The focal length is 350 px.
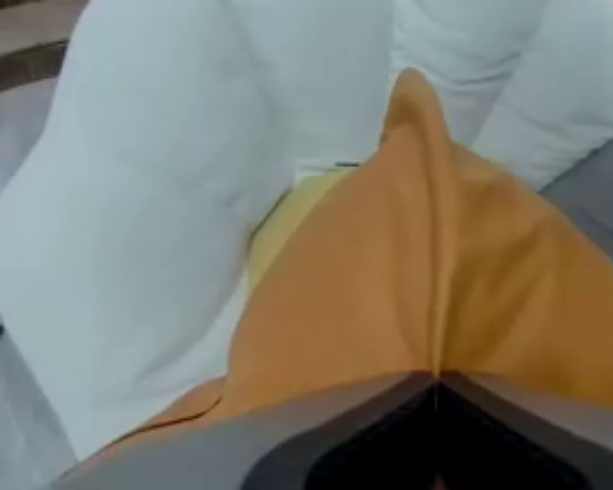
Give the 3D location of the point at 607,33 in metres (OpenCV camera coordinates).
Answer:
(0.399, -0.295, 0.302)

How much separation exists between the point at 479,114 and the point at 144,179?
0.421 m

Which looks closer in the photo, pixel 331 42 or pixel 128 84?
pixel 128 84

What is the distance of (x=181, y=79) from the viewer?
0.325m

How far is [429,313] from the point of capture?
0.374ft

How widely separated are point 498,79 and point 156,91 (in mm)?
417

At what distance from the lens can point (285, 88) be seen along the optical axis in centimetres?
39.5

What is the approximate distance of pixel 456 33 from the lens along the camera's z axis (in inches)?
14.45

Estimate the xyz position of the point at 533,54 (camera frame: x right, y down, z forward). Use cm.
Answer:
(29.8, -26.5, 36.1)

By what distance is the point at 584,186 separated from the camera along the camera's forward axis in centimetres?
37.9

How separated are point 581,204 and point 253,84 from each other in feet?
1.520

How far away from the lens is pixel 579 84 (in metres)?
0.338

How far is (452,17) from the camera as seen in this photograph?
1.182ft

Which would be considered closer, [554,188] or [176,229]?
[176,229]

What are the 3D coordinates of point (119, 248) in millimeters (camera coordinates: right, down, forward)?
(-161, 6, 305)

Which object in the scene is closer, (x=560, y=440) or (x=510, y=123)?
(x=560, y=440)

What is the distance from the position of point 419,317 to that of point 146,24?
36.8cm

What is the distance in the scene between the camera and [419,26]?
379 millimetres

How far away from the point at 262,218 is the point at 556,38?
46.2cm

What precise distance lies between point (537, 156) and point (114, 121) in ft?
1.679

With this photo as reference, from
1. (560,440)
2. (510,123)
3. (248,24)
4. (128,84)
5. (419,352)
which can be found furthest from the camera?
(510,123)

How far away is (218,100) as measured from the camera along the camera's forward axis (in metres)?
0.346

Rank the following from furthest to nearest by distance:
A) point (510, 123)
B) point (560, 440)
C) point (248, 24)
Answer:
point (510, 123), point (248, 24), point (560, 440)
